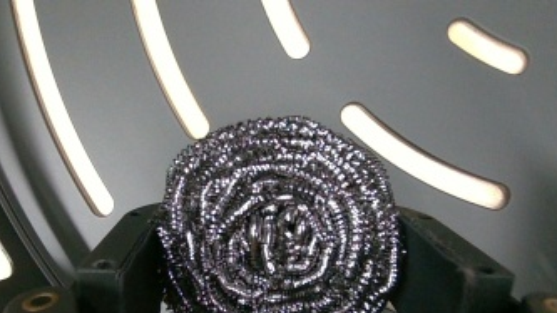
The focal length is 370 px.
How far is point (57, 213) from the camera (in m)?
0.12
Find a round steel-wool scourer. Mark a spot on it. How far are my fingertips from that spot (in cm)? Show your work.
Where the fingertips would meet: at (267, 221), depth: about 11.2 cm
Round steel-wool scourer: at (280, 231), depth: about 7.7 cm
Ahead = object depth - fingertip depth = 7.7 - 11.2 = -3.5 cm
Right of the fingertips: about 0.0 cm
Down from the fingertips: about 0.0 cm
Distance = sqrt(ahead^2 + right^2 + down^2) = sqrt((-3.5)^2 + 0.0^2 + 0.0^2) = 3.5 cm
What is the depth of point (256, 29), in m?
0.12
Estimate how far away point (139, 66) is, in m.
0.12
